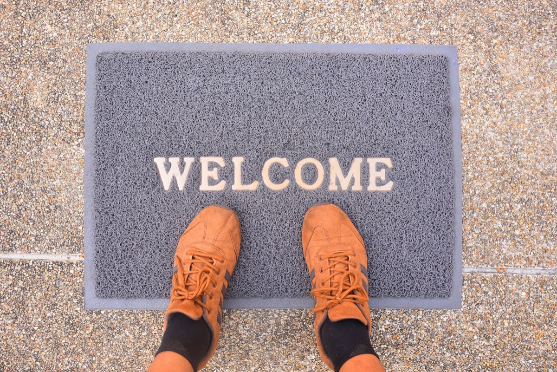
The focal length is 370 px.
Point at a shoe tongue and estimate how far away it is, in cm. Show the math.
Location: (346, 312)
Edges: (328, 310), (363, 315)
Size in the image = sqrt((363 - 328)^2 + (315 - 310)^2) = 35 px
Real size: about 5.1 cm
Depth = focal length * real size / size in the image = 370 * 5.1 / 35 = 53.9 cm
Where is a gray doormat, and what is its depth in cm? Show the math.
Location: (257, 129)
Edges: (87, 163), (460, 166)
Size in the image = sqrt((460 - 87)^2 + (166 - 163)^2) = 373 px
Real size: about 60.0 cm
Depth = focal length * real size / size in the image = 370 * 60.0 / 373 = 59.5 cm
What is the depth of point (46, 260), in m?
0.596
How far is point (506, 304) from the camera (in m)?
0.597
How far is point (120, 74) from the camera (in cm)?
60.4
